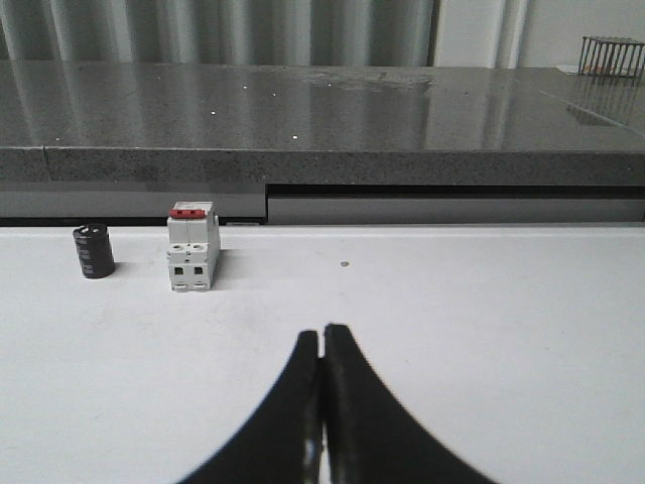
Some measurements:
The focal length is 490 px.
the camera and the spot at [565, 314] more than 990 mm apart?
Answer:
No
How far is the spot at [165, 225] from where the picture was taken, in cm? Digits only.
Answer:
58.9
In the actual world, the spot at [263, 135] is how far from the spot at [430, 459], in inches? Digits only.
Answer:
21.4
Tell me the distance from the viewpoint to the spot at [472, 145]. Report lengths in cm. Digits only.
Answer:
56.3
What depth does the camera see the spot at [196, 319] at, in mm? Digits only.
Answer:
428
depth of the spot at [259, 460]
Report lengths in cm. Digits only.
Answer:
6.5
